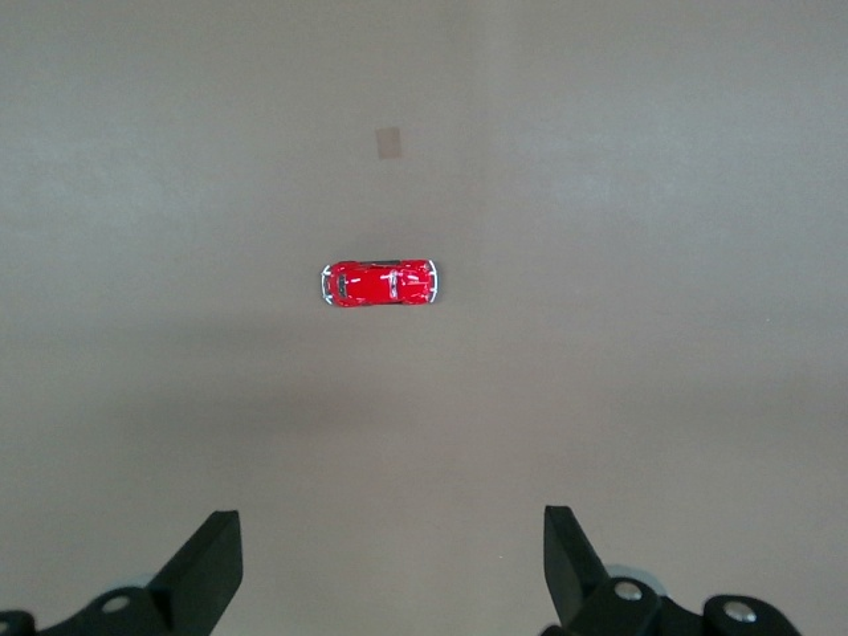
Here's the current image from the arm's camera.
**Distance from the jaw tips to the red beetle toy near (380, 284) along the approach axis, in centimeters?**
35.1cm.

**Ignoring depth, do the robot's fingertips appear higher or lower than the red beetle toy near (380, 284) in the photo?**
Lower.

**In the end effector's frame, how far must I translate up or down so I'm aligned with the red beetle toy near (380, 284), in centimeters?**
Up 7.1cm.

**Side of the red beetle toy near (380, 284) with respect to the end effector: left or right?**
Left.

